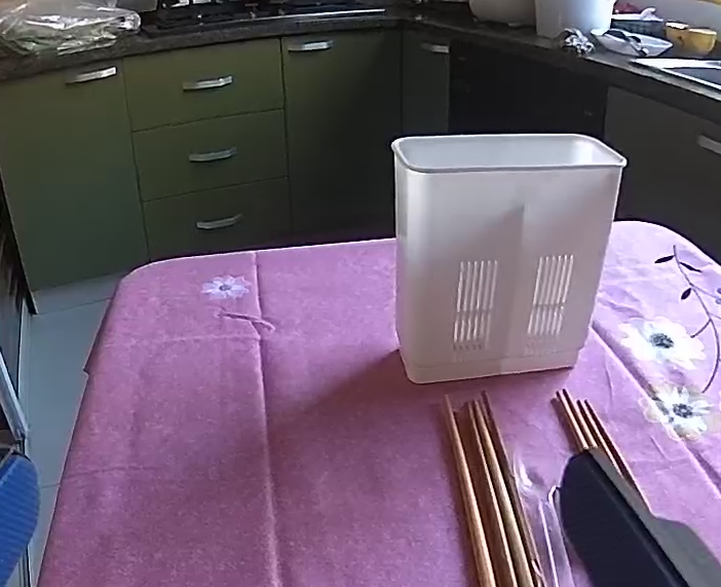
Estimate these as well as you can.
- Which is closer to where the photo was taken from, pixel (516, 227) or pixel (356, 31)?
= pixel (516, 227)
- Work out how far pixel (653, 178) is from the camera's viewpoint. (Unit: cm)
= 114.1
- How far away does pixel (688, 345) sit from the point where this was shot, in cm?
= 46.7
